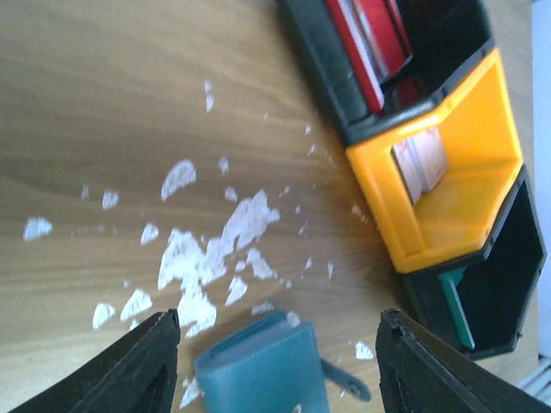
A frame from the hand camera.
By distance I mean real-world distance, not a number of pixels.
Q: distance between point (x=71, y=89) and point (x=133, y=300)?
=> 111 mm.
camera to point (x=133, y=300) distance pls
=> 179 mm.
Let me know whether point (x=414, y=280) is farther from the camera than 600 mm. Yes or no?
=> No.
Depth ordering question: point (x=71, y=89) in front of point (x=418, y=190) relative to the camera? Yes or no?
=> Yes.
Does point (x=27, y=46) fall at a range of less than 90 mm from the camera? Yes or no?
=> No.
